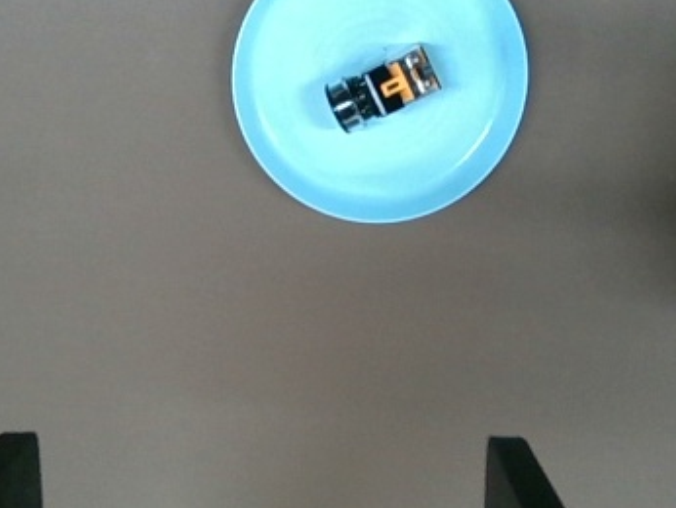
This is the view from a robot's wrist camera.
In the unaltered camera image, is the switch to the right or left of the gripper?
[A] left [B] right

[B]

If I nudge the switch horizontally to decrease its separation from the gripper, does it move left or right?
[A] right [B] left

[B]

